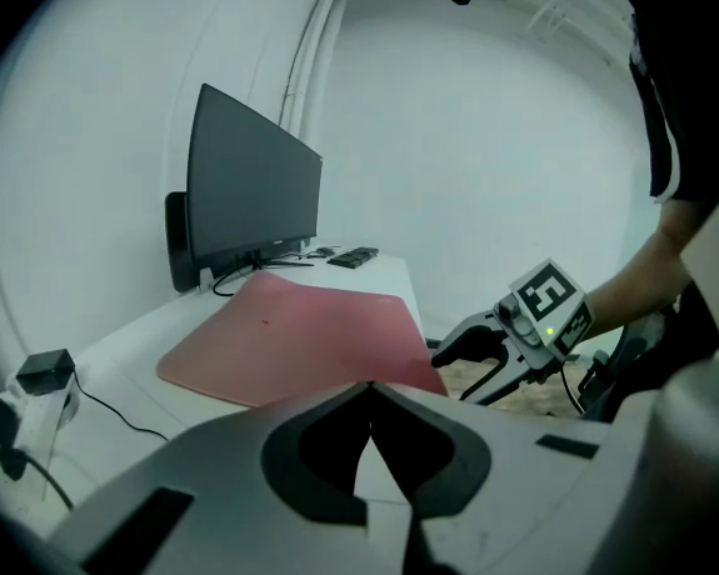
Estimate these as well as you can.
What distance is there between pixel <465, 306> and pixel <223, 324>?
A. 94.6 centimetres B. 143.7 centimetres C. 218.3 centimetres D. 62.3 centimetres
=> B
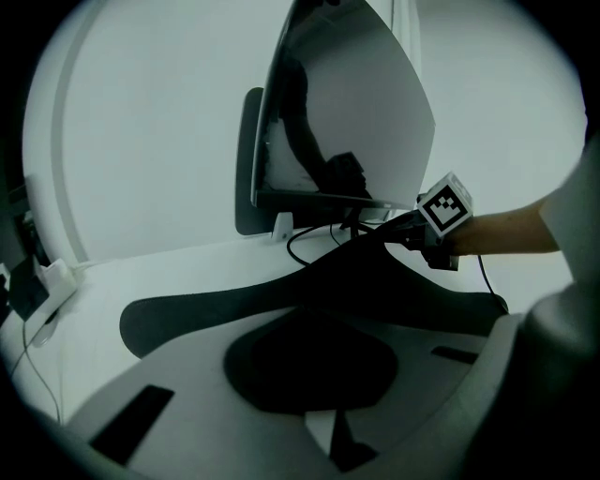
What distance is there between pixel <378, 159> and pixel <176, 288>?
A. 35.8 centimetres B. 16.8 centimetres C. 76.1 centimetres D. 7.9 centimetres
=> A
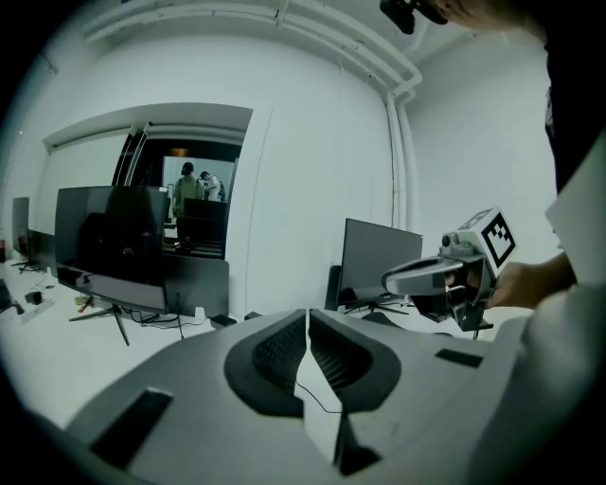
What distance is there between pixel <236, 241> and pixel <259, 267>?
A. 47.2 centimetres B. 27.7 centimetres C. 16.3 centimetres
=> C
